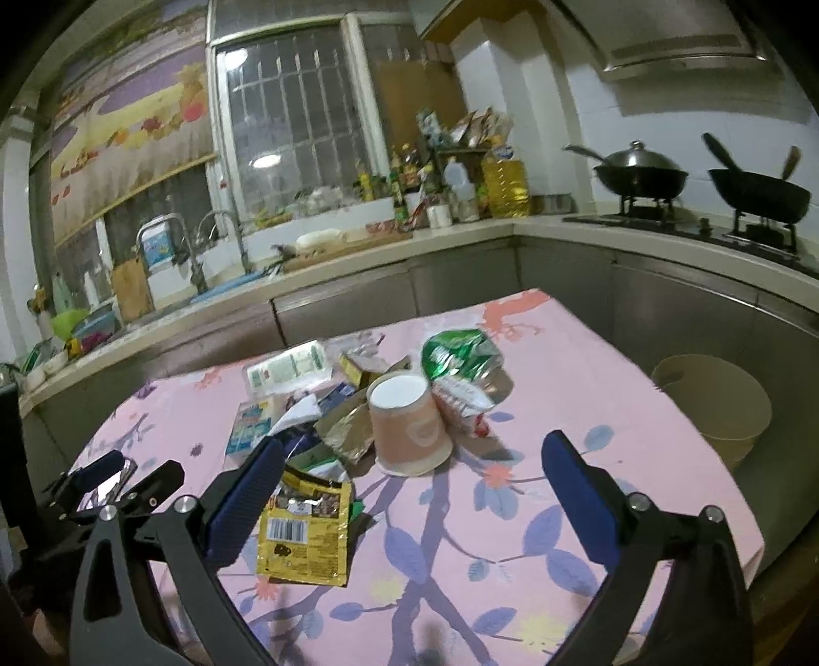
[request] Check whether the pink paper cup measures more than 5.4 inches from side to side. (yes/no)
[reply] No.
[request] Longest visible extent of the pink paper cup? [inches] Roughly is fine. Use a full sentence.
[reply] Tip to tip, the pink paper cup measures about 4 inches.
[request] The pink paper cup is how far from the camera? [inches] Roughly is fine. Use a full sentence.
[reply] The distance between the lens and the pink paper cup is 10 inches.
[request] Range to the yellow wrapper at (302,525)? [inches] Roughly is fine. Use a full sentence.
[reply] The distance from the camera to the yellow wrapper at (302,525) is 9 inches.
